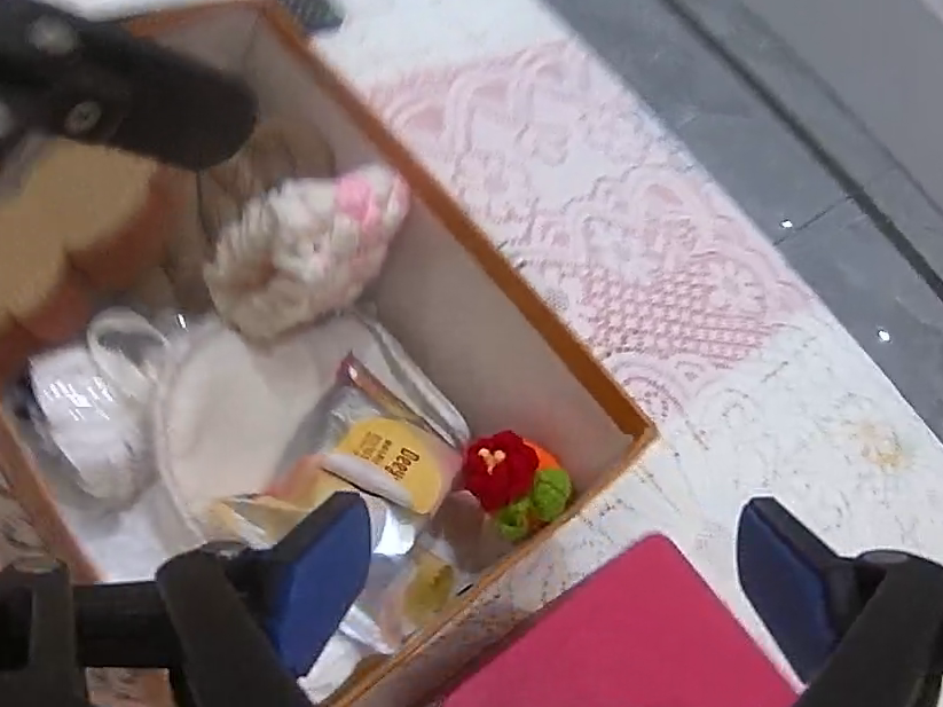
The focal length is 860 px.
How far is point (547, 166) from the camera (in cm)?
61.4
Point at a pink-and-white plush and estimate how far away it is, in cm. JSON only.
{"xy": [307, 248], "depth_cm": 33.6}
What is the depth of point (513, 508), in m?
0.382
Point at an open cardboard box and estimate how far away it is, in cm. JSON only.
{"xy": [479, 252], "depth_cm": 38.7}
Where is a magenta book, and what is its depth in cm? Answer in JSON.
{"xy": [628, 636], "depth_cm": 30.1}
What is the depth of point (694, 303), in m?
0.599
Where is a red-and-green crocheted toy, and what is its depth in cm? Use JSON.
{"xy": [509, 472], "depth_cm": 38.1}
